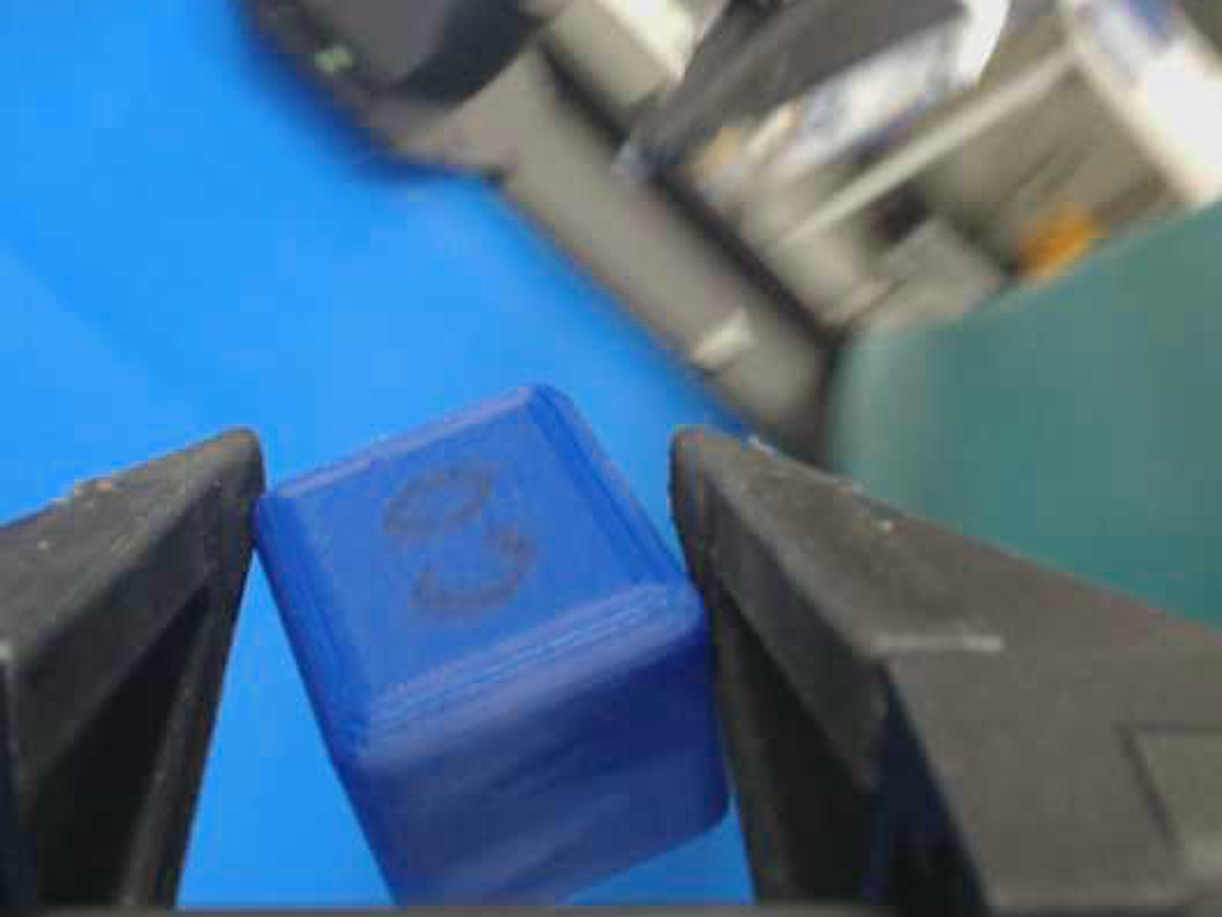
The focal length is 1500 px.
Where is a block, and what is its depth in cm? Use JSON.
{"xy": [482, 642], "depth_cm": 13.0}
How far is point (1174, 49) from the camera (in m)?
2.138
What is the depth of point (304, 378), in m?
0.595
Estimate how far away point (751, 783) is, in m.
0.128
